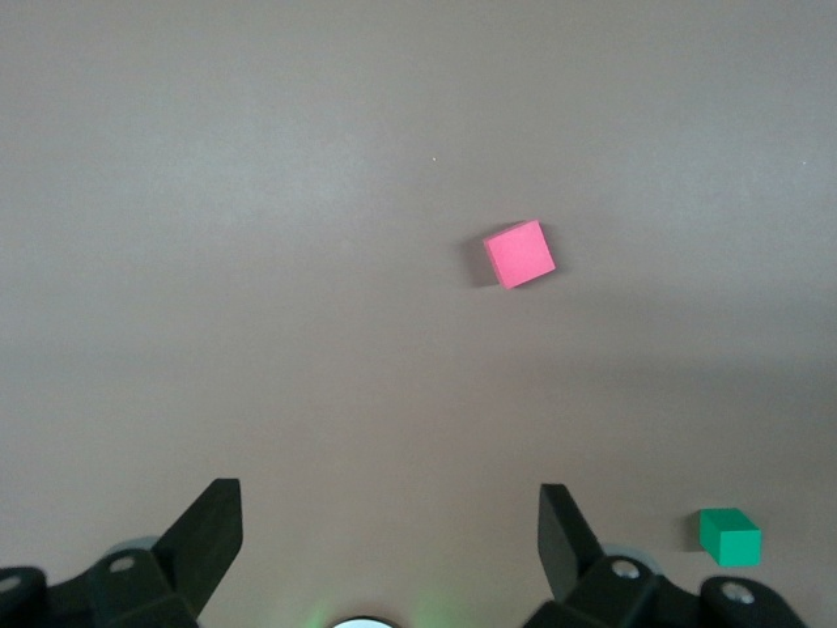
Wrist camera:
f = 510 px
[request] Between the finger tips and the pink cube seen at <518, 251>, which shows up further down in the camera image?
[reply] The finger tips.
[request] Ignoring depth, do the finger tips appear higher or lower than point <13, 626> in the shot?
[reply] Higher.
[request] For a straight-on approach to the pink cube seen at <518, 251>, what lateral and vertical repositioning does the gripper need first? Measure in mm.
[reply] 116 millimeters to the right, 102 millimeters up.
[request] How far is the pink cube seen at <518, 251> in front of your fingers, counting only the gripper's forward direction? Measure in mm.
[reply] 411 millimeters.
